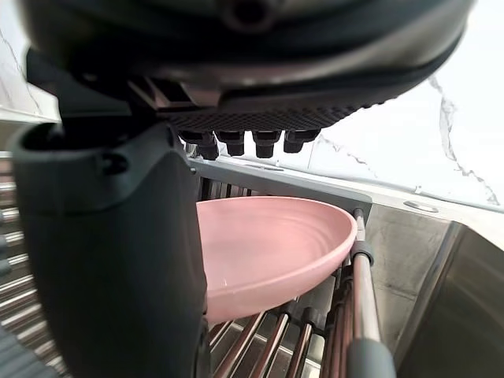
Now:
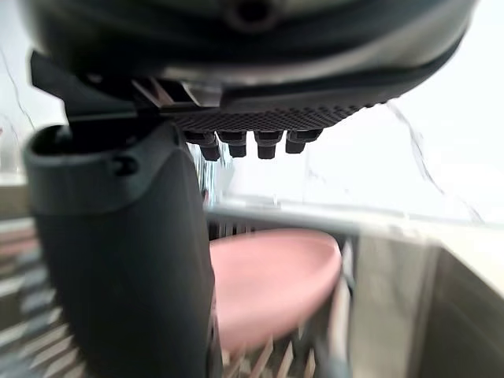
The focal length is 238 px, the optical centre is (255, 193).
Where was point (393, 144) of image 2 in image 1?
[420, 113]
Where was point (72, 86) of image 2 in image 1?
on the gripper
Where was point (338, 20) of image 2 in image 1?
on the gripper
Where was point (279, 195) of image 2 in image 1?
[284, 159]
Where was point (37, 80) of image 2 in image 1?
on the gripper
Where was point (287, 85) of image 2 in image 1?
on the gripper
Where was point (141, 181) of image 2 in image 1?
on the gripper
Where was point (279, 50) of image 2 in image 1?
on the gripper
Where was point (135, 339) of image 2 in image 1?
on the gripper
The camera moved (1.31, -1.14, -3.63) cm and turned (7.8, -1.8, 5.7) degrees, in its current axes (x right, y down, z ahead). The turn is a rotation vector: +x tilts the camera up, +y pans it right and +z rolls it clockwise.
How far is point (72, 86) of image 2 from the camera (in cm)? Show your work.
Same point in image 1: it moves with the camera, so can't triangulate
Estimated depth ≈ 5.0 cm
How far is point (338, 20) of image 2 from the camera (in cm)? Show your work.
Same point in image 1: it moves with the camera, so can't triangulate
Estimated depth ≈ 4.1 cm
